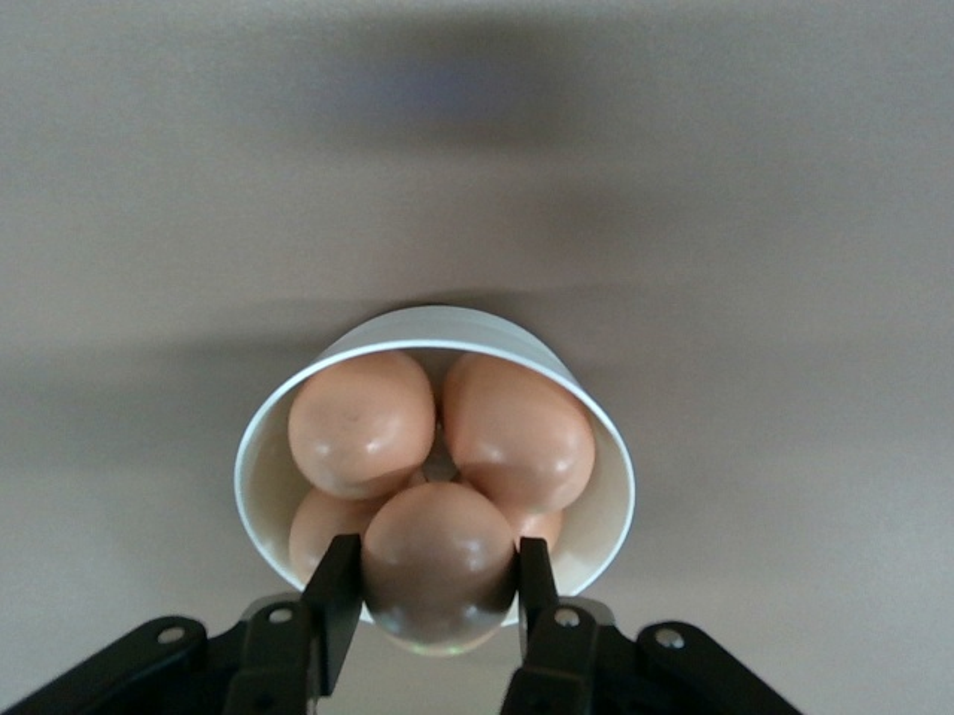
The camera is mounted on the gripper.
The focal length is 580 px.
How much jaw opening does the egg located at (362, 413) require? 4.1 centimeters
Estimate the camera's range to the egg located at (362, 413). 15.4 centimeters
